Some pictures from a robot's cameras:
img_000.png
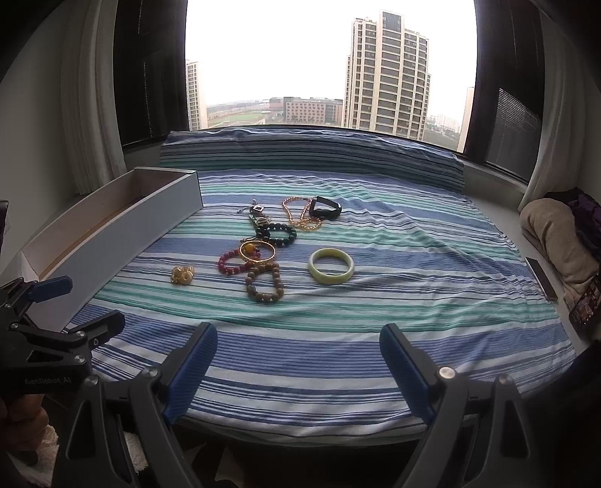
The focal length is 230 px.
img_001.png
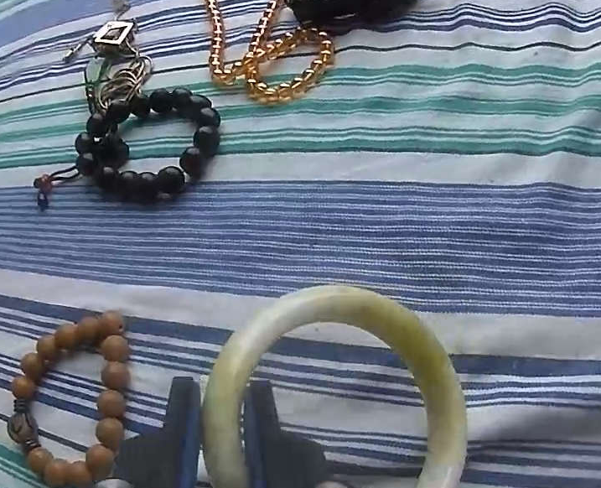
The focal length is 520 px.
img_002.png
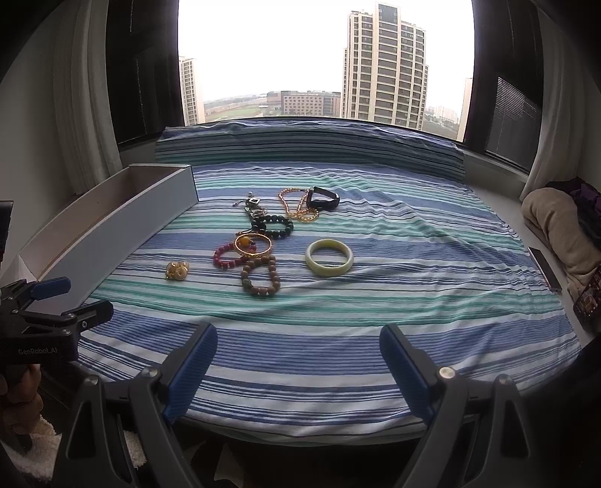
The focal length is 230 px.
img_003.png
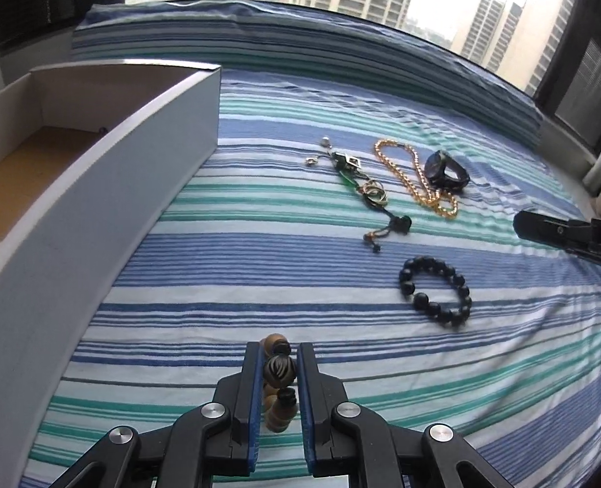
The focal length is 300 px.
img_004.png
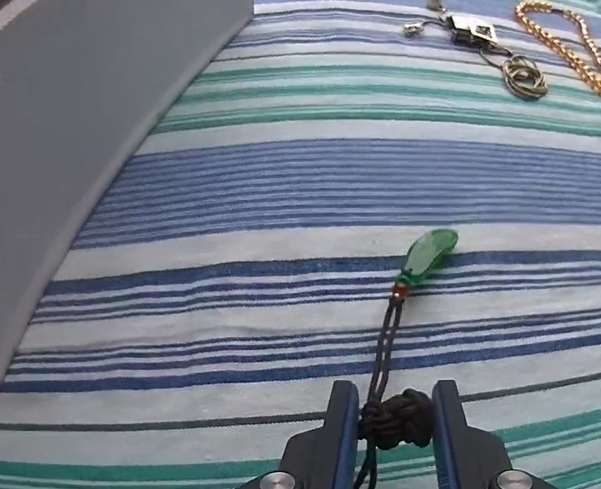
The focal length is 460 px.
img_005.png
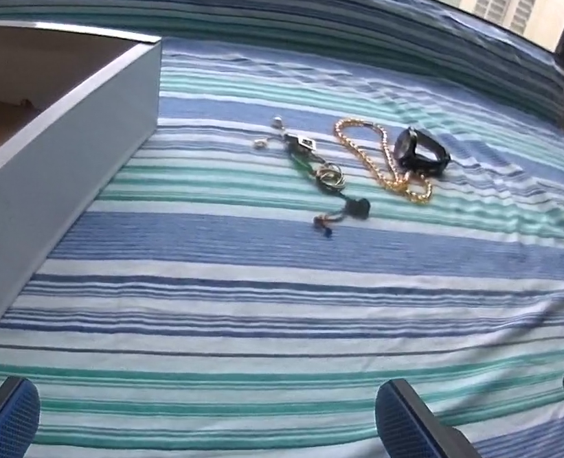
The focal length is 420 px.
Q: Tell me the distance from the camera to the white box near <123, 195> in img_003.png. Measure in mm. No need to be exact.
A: Approximately 181 mm
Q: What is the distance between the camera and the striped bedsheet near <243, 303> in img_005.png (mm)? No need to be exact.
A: Approximately 288 mm
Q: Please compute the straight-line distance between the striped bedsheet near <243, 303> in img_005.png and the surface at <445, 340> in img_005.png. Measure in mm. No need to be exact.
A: Approximately 162 mm
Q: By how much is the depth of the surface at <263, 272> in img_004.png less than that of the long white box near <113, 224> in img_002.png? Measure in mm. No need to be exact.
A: 151 mm
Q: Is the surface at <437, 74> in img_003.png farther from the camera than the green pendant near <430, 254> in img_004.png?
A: Yes
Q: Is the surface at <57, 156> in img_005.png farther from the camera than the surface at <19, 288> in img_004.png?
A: Yes
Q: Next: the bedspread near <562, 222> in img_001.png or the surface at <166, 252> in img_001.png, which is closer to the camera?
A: The bedspread near <562, 222> in img_001.png
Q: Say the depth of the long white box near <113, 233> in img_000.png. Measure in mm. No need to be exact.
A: Approximately 327 mm
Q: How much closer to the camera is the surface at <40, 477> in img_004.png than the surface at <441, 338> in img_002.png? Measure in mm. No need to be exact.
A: 128 mm
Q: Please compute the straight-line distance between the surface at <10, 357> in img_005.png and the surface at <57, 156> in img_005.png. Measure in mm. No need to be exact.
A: Approximately 135 mm
